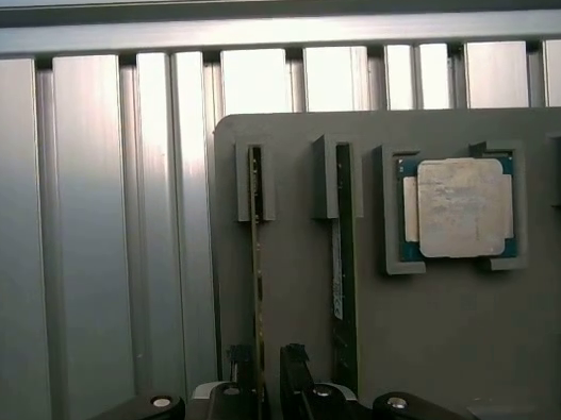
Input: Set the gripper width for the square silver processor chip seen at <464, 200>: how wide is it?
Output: roughly 4.1 centimeters
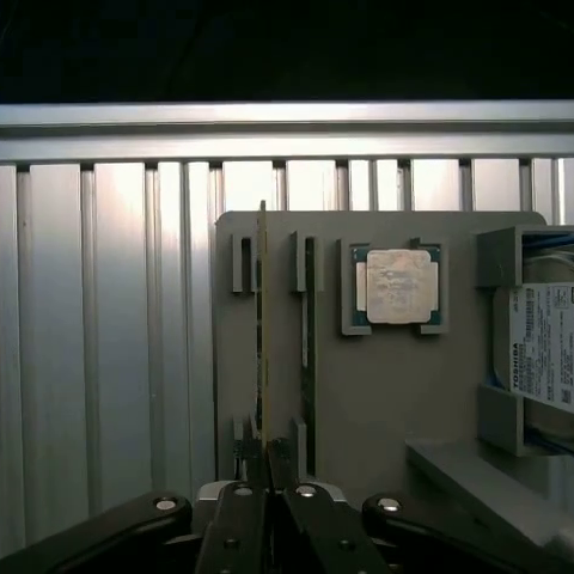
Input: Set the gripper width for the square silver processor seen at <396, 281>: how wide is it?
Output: roughly 4.8 centimeters
